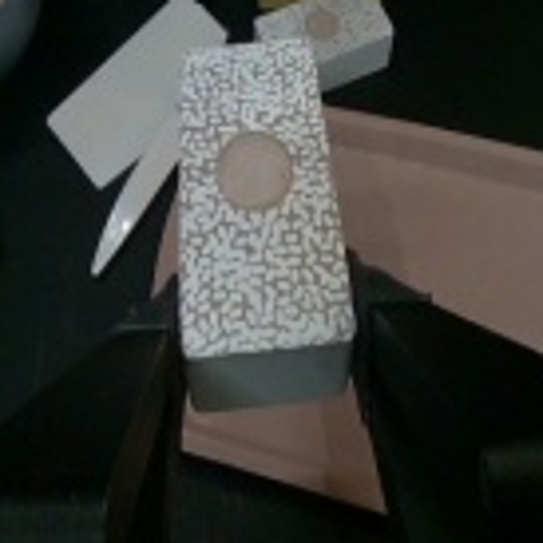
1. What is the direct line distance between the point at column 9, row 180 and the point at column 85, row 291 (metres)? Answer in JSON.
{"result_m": 0.07}
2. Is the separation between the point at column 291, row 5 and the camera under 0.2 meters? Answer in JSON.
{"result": false}
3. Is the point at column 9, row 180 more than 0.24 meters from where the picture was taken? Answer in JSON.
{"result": true}
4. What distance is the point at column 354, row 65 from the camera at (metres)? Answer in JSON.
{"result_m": 0.35}
